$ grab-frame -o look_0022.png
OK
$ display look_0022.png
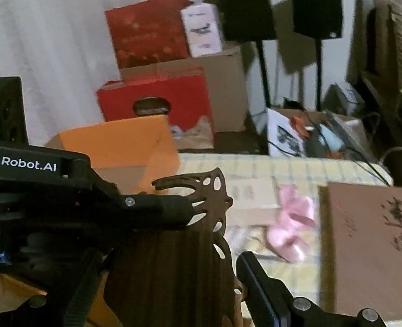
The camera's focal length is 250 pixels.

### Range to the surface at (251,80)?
1045 millimetres

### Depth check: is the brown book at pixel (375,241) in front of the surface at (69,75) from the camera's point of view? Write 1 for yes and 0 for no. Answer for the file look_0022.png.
1

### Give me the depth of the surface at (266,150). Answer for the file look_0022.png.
652 millimetres

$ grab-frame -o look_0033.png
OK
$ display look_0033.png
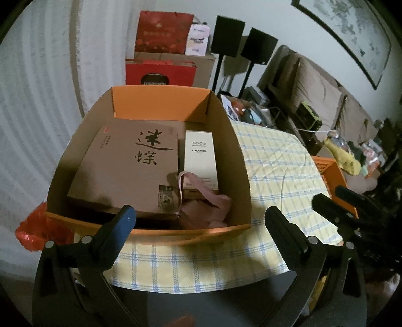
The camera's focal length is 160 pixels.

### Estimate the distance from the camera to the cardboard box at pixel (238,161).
211 millimetres

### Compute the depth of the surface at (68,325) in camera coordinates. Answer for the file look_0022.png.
59 millimetres

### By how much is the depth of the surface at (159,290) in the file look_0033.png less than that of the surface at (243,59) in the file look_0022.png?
843 millimetres

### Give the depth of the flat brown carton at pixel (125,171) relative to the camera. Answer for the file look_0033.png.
197 millimetres

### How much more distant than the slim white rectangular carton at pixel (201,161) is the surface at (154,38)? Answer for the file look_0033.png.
247 millimetres

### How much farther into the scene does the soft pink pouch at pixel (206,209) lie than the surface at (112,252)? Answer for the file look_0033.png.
146 millimetres

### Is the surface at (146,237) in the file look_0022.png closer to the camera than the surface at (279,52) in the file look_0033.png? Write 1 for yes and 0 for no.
1

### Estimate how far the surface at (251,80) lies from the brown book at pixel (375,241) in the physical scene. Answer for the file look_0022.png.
932 millimetres

